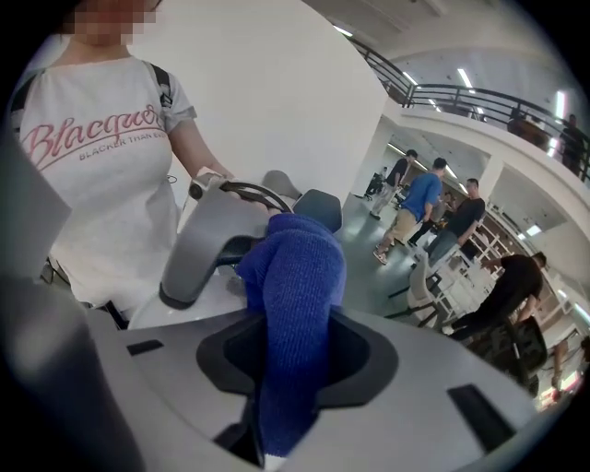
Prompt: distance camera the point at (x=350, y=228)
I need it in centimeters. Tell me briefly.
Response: From the lens, the point at (x=350, y=228) is about 267.3cm away.

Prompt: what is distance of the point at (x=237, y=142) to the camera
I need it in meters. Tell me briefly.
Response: The camera sees the point at (x=237, y=142) at a depth of 1.144m.

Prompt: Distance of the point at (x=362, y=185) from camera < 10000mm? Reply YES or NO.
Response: YES.

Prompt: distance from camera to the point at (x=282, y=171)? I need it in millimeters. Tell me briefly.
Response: The point at (x=282, y=171) appears at a camera distance of 1468mm.

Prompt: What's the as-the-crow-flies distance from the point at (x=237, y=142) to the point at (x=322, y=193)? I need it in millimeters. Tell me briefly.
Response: From the point at (x=237, y=142) to the point at (x=322, y=193) it is 967mm.

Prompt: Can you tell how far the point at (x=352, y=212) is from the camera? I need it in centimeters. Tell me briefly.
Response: Seen from the camera, the point at (x=352, y=212) lies at a depth of 336.7cm.

